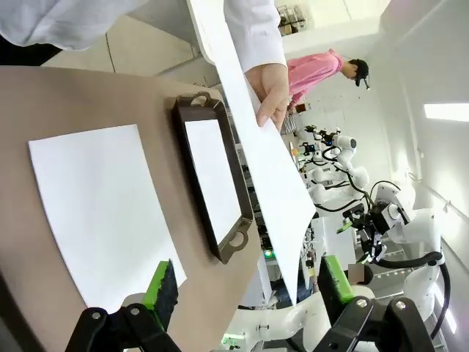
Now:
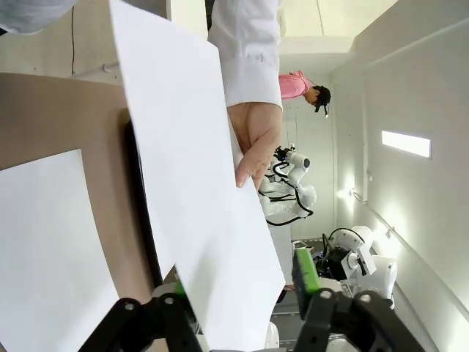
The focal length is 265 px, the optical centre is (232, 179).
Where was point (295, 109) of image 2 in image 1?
[340, 98]
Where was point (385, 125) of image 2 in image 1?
[425, 97]
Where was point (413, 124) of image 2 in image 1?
[452, 91]
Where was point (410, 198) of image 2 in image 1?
[461, 168]
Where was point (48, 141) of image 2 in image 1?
[109, 118]
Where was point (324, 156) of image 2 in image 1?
[375, 141]
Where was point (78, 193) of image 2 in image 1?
[137, 160]
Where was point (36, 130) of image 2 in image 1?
[98, 109]
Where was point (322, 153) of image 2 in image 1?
[373, 138]
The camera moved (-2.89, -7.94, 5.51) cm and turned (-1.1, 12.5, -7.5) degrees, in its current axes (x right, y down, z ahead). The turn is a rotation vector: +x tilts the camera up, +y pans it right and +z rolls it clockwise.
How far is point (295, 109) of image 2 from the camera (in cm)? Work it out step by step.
Match in image 1: (340, 98)
Lens distortion: too large to triangulate
Depth ~ 483.2 cm
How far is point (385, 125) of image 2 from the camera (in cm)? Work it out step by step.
Match in image 1: (425, 97)
Lens distortion: too large to triangulate
Depth ~ 271.9 cm
